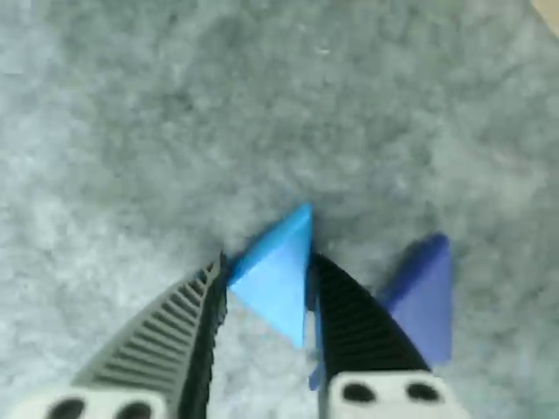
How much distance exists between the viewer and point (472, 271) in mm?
123

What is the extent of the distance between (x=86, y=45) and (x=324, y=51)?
0.185ft

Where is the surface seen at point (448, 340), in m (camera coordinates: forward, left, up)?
(0.129, -0.055, -0.042)

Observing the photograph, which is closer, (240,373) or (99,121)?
(99,121)

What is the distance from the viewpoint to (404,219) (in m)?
0.115

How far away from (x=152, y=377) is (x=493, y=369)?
0.126 m

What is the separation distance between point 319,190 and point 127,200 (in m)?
0.053

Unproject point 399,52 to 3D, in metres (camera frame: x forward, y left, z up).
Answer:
(0.094, -0.029, 0.038)

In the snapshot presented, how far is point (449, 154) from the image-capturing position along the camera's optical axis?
10.6 centimetres

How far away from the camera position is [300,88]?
0.097 meters

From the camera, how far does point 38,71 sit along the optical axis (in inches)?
3.77

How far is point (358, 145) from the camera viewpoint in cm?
10.4

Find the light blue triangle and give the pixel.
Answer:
[278, 266]

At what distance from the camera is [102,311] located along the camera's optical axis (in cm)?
12.5

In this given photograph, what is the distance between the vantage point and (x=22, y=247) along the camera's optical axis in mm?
115

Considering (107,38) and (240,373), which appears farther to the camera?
(240,373)
